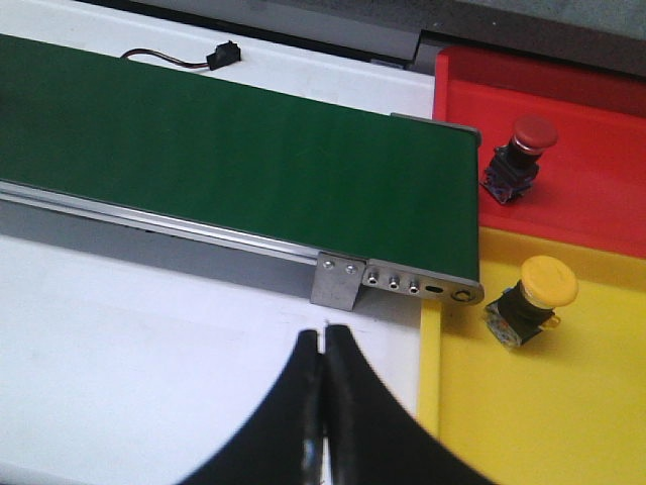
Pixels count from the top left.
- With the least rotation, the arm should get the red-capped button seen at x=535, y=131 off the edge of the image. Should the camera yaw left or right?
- left
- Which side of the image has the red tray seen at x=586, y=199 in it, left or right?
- right
